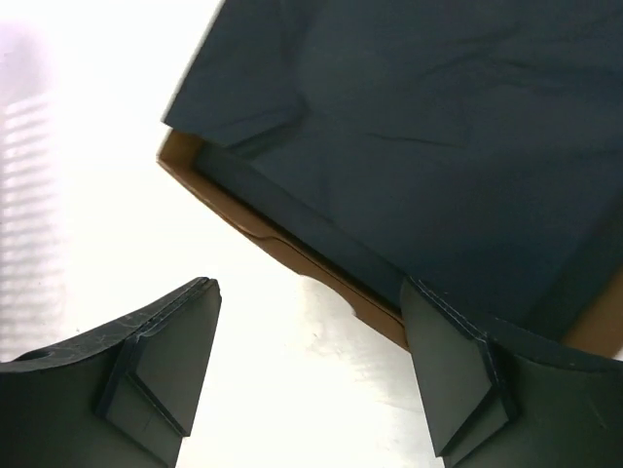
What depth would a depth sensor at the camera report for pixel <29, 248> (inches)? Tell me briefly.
Pixel <29, 248> has a depth from the camera of 10.6 inches.
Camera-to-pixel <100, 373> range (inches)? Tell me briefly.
The distance between the lens and pixel <100, 373> is 2.7 inches.
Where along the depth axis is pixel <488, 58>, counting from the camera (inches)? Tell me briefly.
The scene depth at pixel <488, 58> is 6.8 inches.
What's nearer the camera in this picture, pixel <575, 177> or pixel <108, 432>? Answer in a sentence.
Weighing pixel <575, 177> against pixel <108, 432> for camera distance, the nearer is pixel <108, 432>.
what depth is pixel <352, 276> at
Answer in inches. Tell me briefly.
The camera sees pixel <352, 276> at a depth of 7.1 inches.
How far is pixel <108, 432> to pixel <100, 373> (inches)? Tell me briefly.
The Euclidean distance from pixel <108, 432> to pixel <100, 373> measures 0.5 inches.
